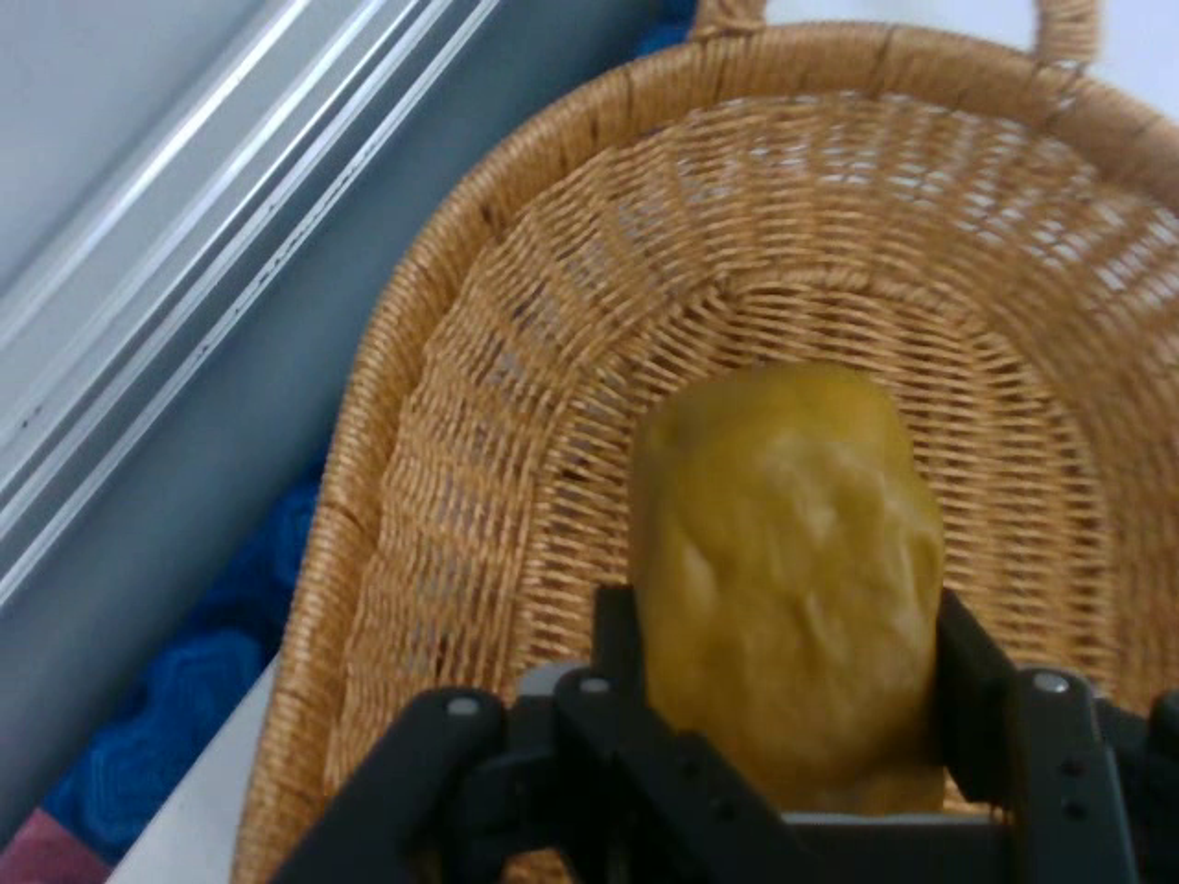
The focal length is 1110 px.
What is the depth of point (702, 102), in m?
0.326
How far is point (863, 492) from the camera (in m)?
0.153
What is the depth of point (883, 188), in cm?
33.9
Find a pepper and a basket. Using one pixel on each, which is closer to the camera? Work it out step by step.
Pepper: at (787, 551), depth ≈ 15.0 cm
Basket: at (931, 210), depth ≈ 33.8 cm
Compare the depths: 15.0 < 33.8
Answer: pepper
